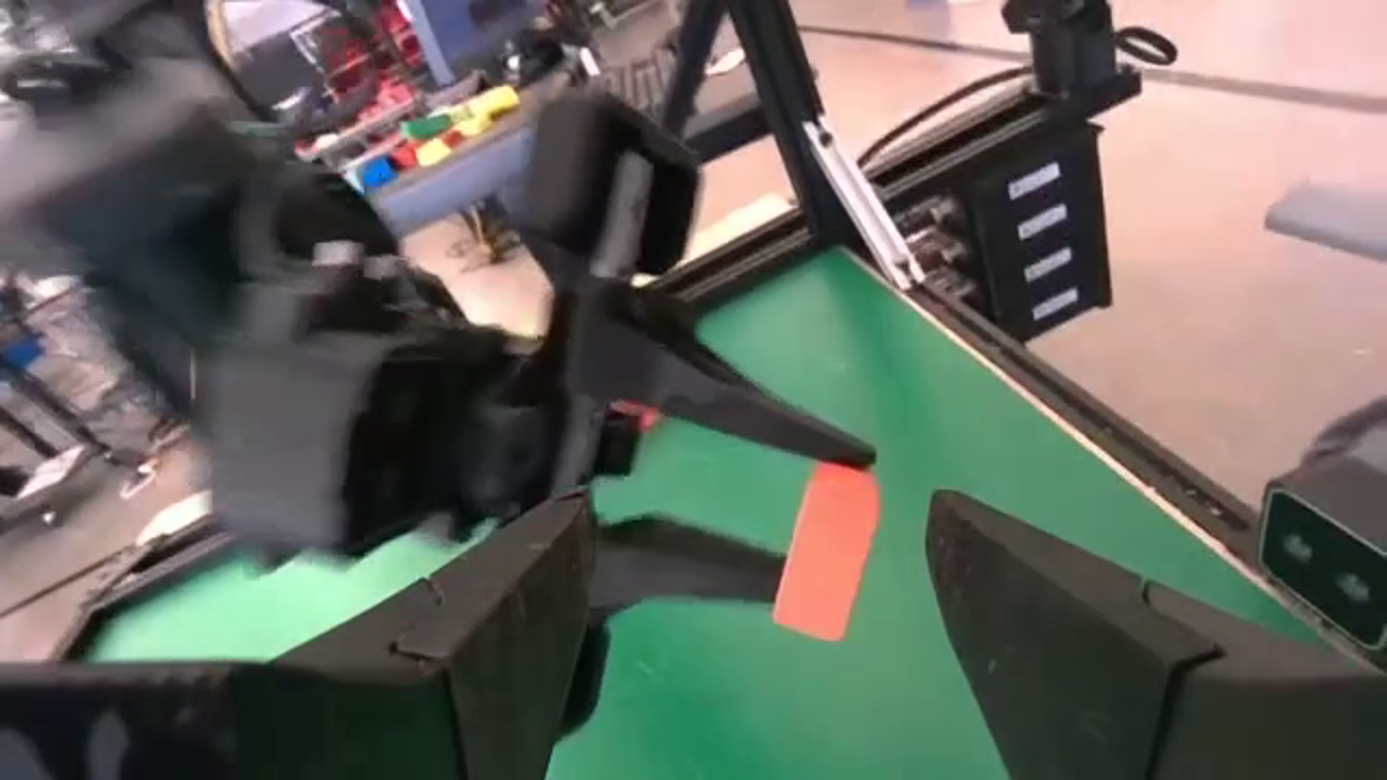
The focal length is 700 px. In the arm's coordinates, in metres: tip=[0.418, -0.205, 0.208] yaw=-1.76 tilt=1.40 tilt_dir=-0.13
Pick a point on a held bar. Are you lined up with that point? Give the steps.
Held bar: pixel (826, 551)
Spot straight below the gripper: below the picture
Gap right in the picture ~ 0.004 m
Gap up in the picture ~ 0.036 m
Picture right, in the arm's axes = (cos(yaw), sin(yaw)) = (cos(-1.76), sin(-1.76)) = (-0.188, -0.982)
Picture up, in the arm's axes = (-sin(yaw), cos(yaw)) = (0.982, -0.188)
Move = gap right * picture right + gap up * picture up = 0.004 * (-0.188, -0.982) + 0.036 * (0.982, -0.188) = (0.035, -0.011) m
Goal = tip + move = (0.418, -0.205) + (0.035, -0.011) = (0.453, -0.216) m
Length of the move = sqrt(0.035**2 + (-0.011)**2) = 0.037 m
Lined up (within 0.02 m)? 0.037 >= 0.02, so no
